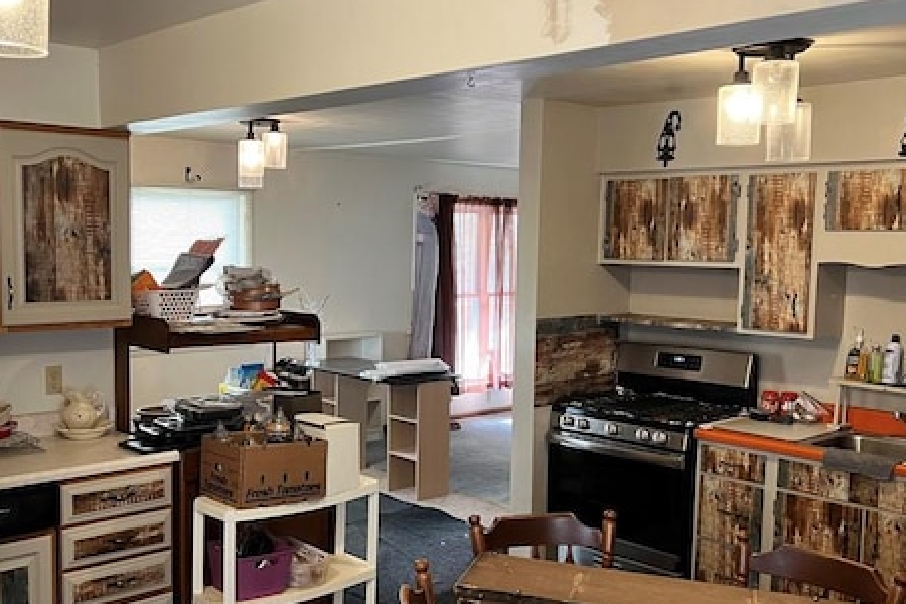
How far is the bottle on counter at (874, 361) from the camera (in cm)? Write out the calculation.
Edges: (875, 344), (873, 383)
Physical span: about 17.1 cm
Span in the image = sqrt((875 - 873)^2 + (383 - 344)^2) = 39 px
Focal length: about 940 px
Distance = focal length * physical span / span in the image = 940 * 17.1 / 39 = 412.2 cm
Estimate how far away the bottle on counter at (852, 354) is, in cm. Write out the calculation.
Edges: (858, 328), (852, 380)
Physical span: about 23.3 cm
Span in the image = sqrt((858 - 852)^2 + (380 - 328)^2) = 52 px
Distance = focal length * physical span / span in the image = 940 * 23.3 / 52 = 421.2 cm
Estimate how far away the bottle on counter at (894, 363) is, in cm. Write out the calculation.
Edges: (895, 334), (891, 385)
Physical span: about 22.2 cm
Span in the image = sqrt((895 - 891)^2 + (385 - 334)^2) = 51 px
Distance = focal length * physical span / span in the image = 940 * 22.2 / 51 = 409.2 cm
